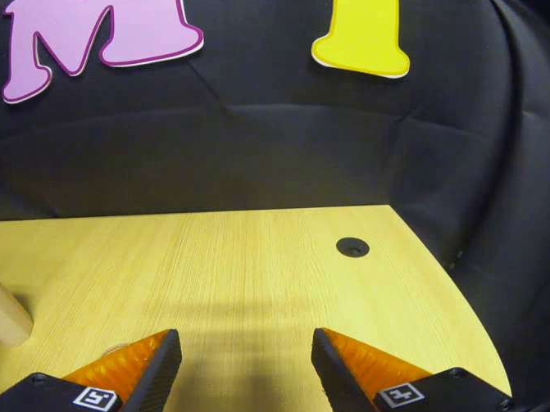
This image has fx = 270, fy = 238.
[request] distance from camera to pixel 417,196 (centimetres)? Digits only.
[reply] 51.7
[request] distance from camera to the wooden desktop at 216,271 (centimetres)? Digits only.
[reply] 36.6
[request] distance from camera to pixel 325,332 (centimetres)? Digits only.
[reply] 13.5
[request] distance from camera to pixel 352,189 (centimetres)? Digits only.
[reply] 50.6
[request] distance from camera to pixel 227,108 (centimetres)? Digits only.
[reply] 37.3
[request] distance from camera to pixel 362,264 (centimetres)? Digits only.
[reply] 38.0
